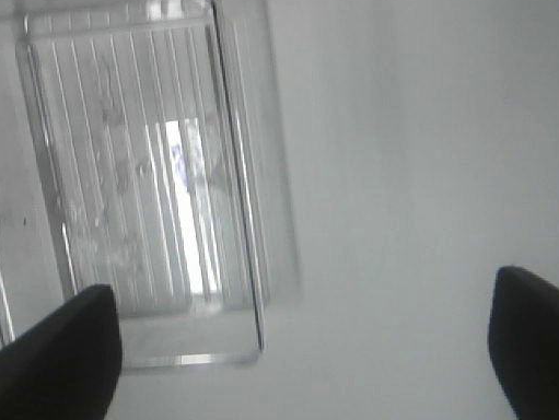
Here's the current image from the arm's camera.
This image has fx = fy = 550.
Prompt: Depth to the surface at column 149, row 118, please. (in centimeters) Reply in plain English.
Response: In this image, the depth of the surface at column 149, row 118 is roughly 30.7 centimetres.

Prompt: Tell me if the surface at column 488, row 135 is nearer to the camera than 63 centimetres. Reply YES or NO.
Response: YES

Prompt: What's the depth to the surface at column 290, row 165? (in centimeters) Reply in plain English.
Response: The distance between the lens and the surface at column 290, row 165 is 30.4 centimetres.

